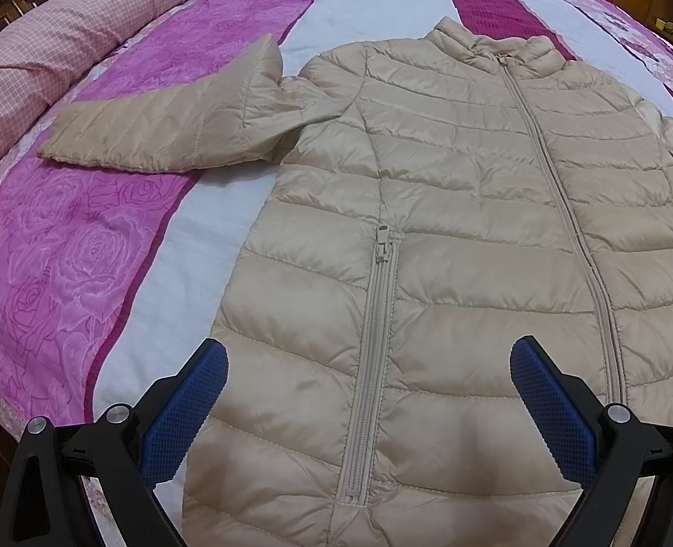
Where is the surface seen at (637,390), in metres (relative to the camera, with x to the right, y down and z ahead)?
(0.156, 0.067, 0.120)

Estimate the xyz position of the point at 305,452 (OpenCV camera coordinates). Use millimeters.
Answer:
(-16, 84, 144)

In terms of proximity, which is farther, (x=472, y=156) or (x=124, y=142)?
(x=124, y=142)

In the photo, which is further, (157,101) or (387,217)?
(157,101)

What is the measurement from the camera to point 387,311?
178mm

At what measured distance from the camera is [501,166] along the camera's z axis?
0.752 feet

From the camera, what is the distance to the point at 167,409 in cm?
7.4

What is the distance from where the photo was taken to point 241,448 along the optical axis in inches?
5.61

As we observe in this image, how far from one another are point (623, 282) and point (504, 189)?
10.7cm

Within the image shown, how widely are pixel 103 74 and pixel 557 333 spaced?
2.612ft

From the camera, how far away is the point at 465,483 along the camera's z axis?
122 mm

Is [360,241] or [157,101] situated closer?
[360,241]

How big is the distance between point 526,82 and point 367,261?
30.4cm

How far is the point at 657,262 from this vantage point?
0.162 m

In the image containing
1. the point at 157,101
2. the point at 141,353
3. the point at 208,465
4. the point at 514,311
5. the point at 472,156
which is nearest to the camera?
the point at 208,465

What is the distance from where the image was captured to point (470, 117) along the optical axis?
0.890 ft

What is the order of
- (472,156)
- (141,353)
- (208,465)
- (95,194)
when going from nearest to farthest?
(208,465) → (141,353) → (472,156) → (95,194)

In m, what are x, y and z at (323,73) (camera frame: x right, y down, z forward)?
(-0.017, -0.207, 0.314)

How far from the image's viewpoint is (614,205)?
0.195 metres

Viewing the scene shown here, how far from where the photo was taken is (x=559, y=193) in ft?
0.688

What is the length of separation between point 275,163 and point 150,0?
2.551 ft
